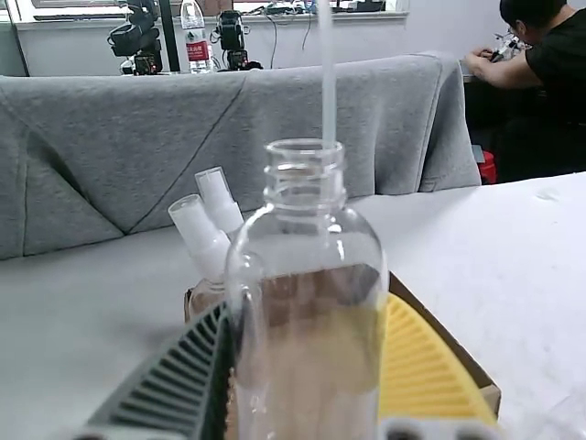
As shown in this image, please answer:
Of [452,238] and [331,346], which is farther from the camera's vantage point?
[452,238]

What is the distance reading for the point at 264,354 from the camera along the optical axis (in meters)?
0.098

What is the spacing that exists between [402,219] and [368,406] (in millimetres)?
369

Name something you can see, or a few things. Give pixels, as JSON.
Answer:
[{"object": "cardboard box", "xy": [446, 333]}, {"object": "upright clear bottle", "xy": [307, 276]}]

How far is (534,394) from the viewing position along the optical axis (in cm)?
25.2

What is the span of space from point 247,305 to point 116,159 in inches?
12.24

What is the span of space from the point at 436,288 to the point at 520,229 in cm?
13.4

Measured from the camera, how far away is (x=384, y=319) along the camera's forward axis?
101 millimetres

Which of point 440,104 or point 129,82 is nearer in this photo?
point 129,82

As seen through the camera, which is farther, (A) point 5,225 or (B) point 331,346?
(A) point 5,225

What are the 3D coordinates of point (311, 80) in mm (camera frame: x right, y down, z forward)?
(16, -129, 379)

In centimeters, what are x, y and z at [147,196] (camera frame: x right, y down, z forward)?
(-14.2, -2.5, 40.4)

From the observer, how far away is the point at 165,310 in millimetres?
351

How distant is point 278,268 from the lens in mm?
94

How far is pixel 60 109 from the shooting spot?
0.320 metres

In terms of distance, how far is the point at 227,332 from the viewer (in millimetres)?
104

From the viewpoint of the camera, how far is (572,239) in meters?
0.389

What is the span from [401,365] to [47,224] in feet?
1.302
